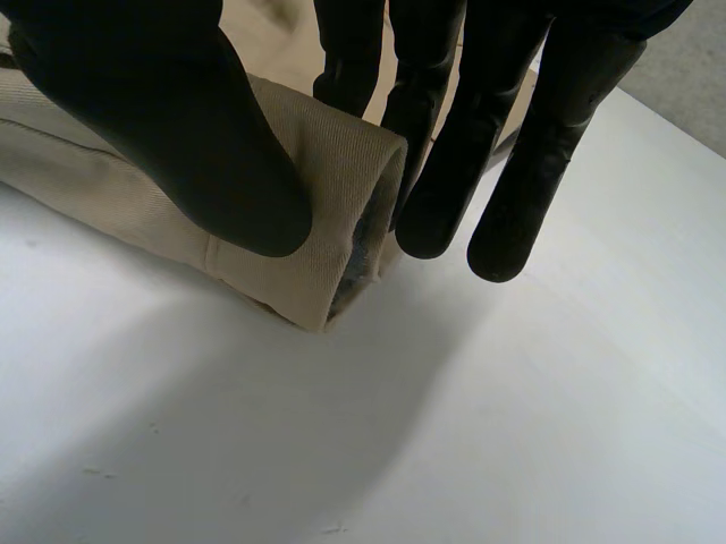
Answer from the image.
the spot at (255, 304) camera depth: 16 cm.
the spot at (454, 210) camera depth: 13 cm.
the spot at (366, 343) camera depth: 17 cm.
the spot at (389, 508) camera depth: 13 cm.
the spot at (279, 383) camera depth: 15 cm.
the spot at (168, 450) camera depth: 12 cm.
